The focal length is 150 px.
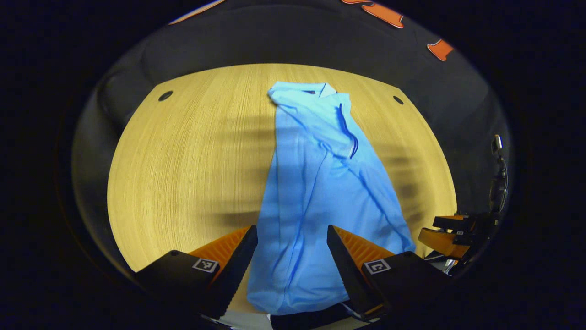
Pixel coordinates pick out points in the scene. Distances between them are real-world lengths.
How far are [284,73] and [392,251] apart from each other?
604 mm

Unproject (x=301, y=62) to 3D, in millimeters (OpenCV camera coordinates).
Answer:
(26, -436, 395)

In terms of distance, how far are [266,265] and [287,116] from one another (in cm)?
31.0

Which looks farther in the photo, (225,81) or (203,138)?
(225,81)

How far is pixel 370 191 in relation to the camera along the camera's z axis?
0.24m

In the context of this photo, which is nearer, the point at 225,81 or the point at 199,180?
the point at 199,180

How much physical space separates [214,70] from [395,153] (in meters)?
0.64

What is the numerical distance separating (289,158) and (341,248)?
18.0 centimetres

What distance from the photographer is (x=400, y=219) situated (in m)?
0.22

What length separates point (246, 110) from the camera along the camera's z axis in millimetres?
286

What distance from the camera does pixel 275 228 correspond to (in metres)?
0.20

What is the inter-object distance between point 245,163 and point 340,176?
16.7 centimetres

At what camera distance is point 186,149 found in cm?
23.2

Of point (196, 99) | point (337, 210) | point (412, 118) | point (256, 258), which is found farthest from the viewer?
point (412, 118)

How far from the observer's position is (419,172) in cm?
29.5

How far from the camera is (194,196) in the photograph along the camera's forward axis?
0.20 m

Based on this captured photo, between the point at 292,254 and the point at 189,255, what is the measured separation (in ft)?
0.52

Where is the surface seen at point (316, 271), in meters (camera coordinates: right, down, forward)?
(0.035, 0.184, 0.177)

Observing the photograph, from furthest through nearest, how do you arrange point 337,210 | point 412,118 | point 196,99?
point 412,118 → point 196,99 → point 337,210

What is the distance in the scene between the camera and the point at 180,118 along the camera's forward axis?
260 mm

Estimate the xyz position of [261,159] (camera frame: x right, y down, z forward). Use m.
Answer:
(-0.057, -0.019, 0.245)

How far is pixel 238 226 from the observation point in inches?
7.78

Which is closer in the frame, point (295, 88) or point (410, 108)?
point (295, 88)
